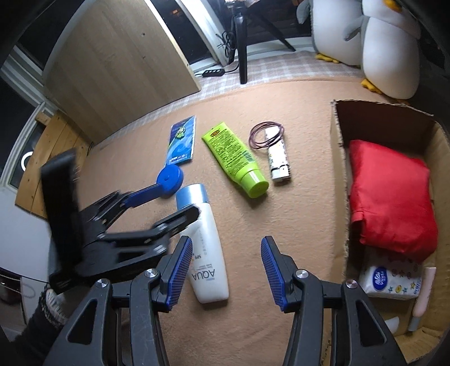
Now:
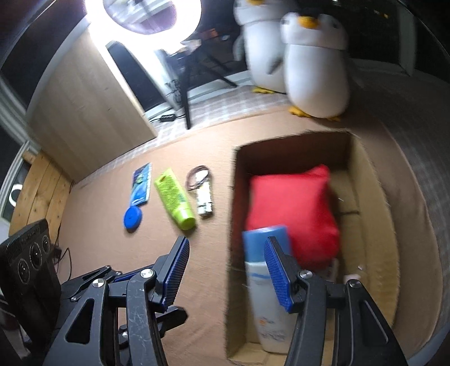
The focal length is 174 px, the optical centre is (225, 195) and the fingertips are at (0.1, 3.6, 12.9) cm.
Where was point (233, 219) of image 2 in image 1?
[345, 187]
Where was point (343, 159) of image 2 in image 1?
[421, 143]
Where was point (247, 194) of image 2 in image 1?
[349, 159]
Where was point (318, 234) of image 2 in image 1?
[431, 220]
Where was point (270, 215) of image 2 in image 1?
[383, 188]
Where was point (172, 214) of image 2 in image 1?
[233, 177]
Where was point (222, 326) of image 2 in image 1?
[290, 327]
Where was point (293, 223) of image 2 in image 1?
[410, 202]
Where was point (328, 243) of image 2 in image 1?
[435, 232]
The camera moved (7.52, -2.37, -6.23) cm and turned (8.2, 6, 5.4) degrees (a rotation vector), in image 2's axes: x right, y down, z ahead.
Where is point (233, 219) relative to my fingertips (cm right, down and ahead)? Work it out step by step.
Same point in image 1: (345, 187)
Lens distortion: too large to triangulate
Estimated depth ≈ 18.1 cm
Right of the camera ≈ 0.7 cm
Down from the camera ≈ 2.4 cm
From the fingertips = (right, down, depth) − fingertips = (0.7, 2.4, 18.1) − (0.1, 3.6, 12.9) = (0.6, -1.2, 5.2) cm
Between the fingers? no
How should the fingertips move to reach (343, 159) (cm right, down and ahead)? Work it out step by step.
Same point in image 1: (421, 143)
Lens distortion: too large to triangulate
Estimated depth ≈ 21.5 cm
Right of the camera ≈ 17.7 cm
Down from the camera ≈ -5.5 cm
From the fingertips = (right, down, depth) − fingertips = (17.7, -5.5, 21.5) − (0.1, 3.6, 12.9) = (17.6, -9.1, 8.6) cm
Between the fingers? no
